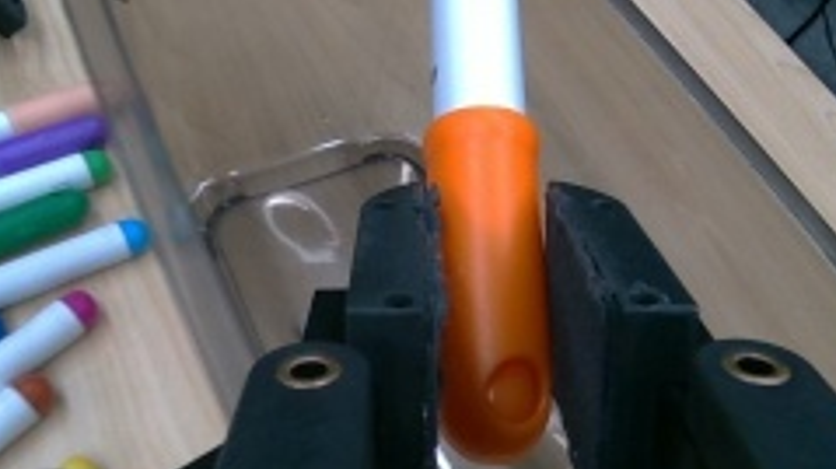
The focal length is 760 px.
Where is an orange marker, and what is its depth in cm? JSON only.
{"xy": [480, 134], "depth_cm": 11.8}
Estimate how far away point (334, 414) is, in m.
0.063
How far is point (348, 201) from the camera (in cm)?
33.8
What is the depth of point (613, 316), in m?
0.075
